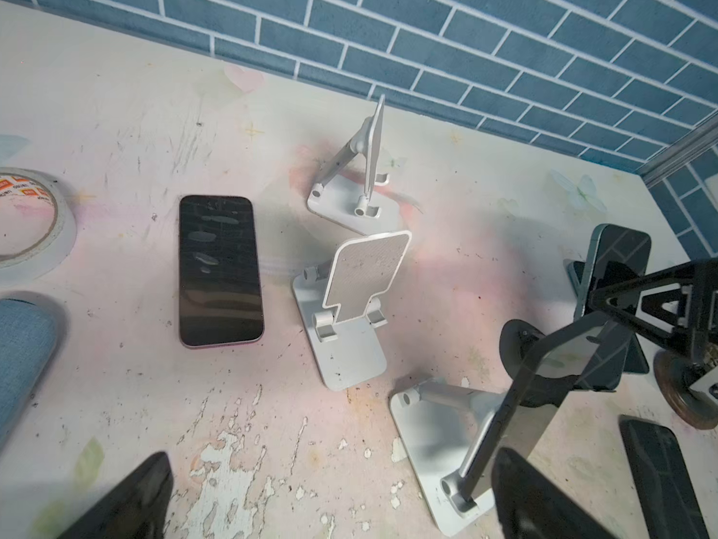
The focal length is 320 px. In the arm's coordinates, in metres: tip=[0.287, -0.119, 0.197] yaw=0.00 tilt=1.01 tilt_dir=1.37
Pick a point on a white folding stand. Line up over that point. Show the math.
White folding stand: pixel (337, 290)
Going straight down, the gripper lands at: (249, 471)
Offset right in the picture ~ 0.047 m
Offset up in the picture ~ 0.117 m
Picture right, in the arm's axes = (cos(yaw), sin(yaw)) = (cos(0.00), sin(0.00)) = (1.000, 0.000)
Picture up, in the arm's axes = (-sin(yaw), cos(yaw)) = (0.000, 1.000)
Move = offset right * picture right + offset up * picture up = 0.047 * (1.000, 0.000) + 0.117 * (0.000, 1.000) = (0.047, 0.117) m
Target = tip + move = (0.287, -0.119) + (0.047, 0.117) = (0.334, -0.002) m
Length of the move = sqrt(0.047**2 + 0.117**2) = 0.126 m
Lined up already (within 0.02 m)? 0.126 >= 0.02, so no
